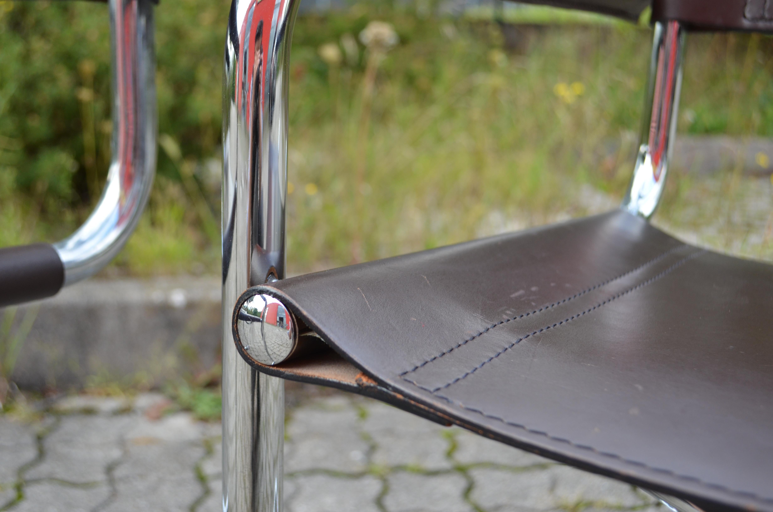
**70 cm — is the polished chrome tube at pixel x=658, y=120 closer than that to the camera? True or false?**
false

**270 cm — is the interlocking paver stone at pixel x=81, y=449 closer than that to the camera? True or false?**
true

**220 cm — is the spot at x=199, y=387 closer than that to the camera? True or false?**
true

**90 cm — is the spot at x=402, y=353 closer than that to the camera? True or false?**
true

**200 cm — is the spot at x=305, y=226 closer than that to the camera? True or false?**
true

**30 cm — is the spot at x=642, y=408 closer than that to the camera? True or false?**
false

